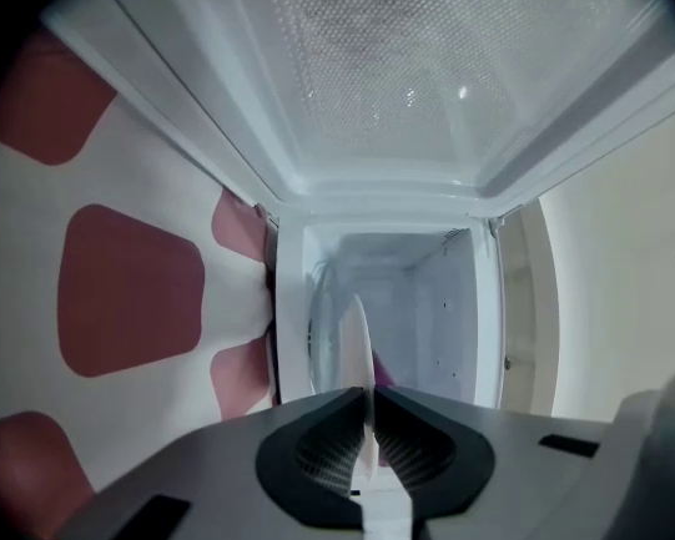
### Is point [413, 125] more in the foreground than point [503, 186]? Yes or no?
yes

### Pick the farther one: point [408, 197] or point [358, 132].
point [408, 197]

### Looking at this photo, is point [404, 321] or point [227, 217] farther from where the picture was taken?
point [404, 321]

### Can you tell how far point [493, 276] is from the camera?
15.9 cm

